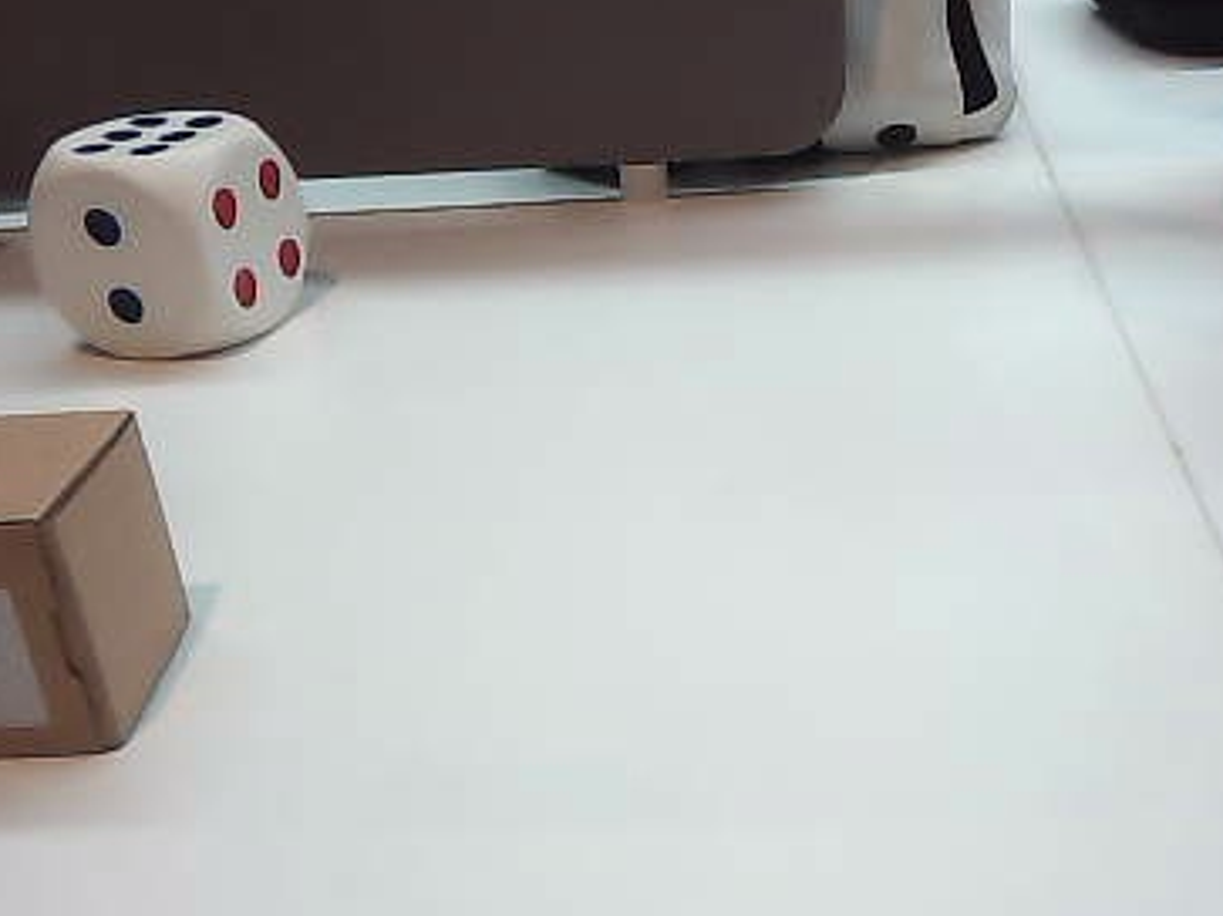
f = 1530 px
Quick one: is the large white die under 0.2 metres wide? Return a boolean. true
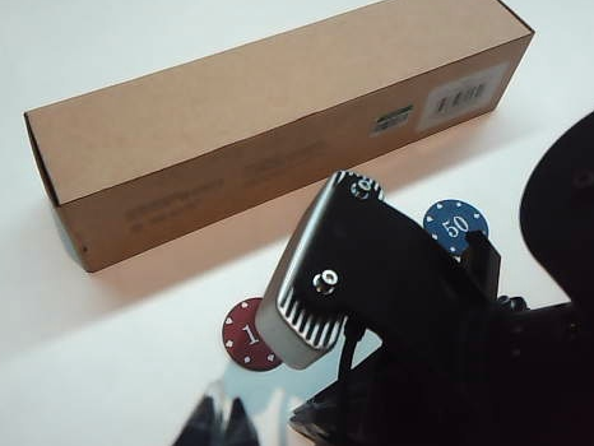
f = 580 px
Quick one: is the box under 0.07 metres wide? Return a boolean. false
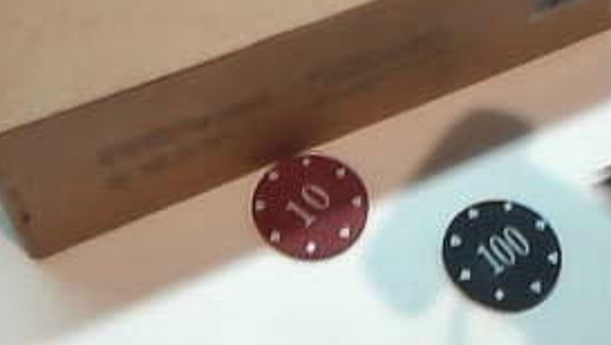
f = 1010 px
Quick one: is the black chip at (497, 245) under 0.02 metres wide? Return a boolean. false
